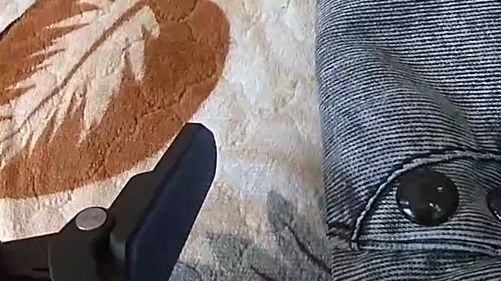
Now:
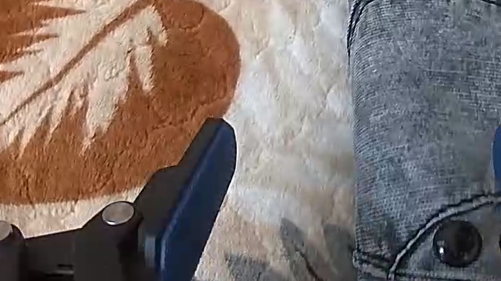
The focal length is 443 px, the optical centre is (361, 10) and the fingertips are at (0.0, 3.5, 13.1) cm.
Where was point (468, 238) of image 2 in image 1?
[441, 191]
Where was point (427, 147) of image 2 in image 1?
[387, 94]
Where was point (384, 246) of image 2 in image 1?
[346, 211]
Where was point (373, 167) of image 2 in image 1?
[330, 125]
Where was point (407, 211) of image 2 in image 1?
[365, 165]
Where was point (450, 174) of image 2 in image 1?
[415, 123]
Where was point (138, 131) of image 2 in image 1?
[128, 119]
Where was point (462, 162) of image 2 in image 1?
[430, 111]
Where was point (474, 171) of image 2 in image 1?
[446, 121]
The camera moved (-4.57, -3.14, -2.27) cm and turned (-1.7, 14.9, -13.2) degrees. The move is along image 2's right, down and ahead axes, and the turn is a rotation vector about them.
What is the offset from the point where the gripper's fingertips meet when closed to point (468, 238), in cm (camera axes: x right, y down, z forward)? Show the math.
In image 1: (441, 191)
Lens distortion: large, but it mostly cancels out here
Without the rotation = (441, 191) rotated by (1.7, -14.9, 13.2) degrees = (284, 176)
Disparity in x = 284 - 468 = -184 px
Pixels from centre = 284 - 361 = -77 px
Depth = (focal length * move right - pixels from centre * move ahead) / disparity = (443 * (-4.57) - (-77) * (-2.27)) / (-184) = (-2024.51 - 174.79) / (-184) = -2199.3 / (-184) = 12.0 cm
Right of the camera: about 3.3 cm
Down from the camera: about 7.0 cm
From the fingertips = (right, down, depth) - fingertips = (3.3, 7.0, 12.0) - (0.0, 3.5, 13.1) = (3.3, 3.5, -1.1) cm
Would the fingertips close on that exact spot? no
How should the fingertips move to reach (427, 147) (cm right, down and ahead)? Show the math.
In image 1: (387, 94)
Lens distortion: small
Without the rotation = (387, 94) rotated by (1.7, -14.9, 13.2) degrees = (253, 73)
Disparity in x = 253 - 427 = -174 px
Pixels from centre = 253 - 361 = -108 px
Depth = (focal length * move right - pixels from centre * move ahead) / disparity = (443 * (-4.57) - (-108) * (-2.27)) / (-174) = (-2024.51 - 245.16) / (-174) = -2269.67 / (-174) = 13.0 cm
Right of the camera: about 2.0 cm
Down from the camera: about 4.2 cm
From the fingertips = (right, down, depth) - fingertips = (2.0, 4.2, 13.0) - (0.0, 3.5, 13.1) = (2.0, 0.7, -0.1) cm
Would the fingertips close on that exact spot? maybe
